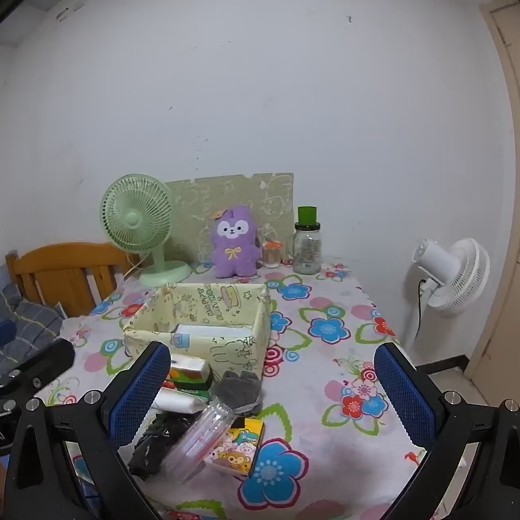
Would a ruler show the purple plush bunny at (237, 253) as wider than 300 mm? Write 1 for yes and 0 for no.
0
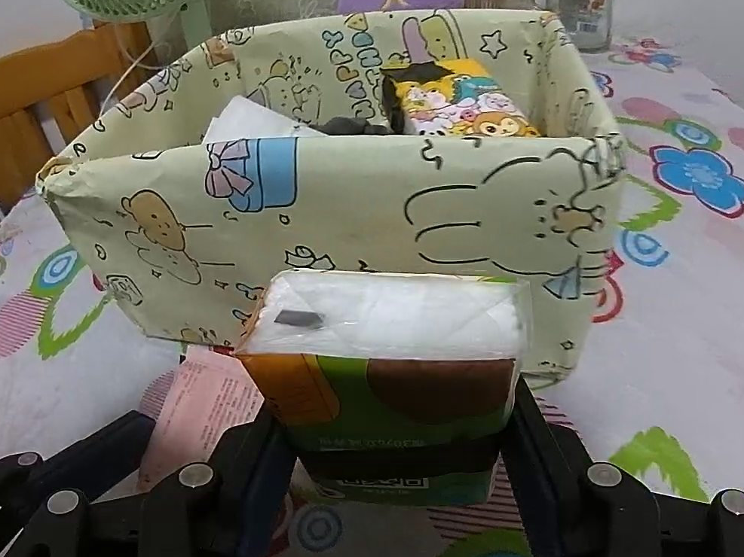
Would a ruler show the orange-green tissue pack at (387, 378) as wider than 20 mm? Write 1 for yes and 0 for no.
1
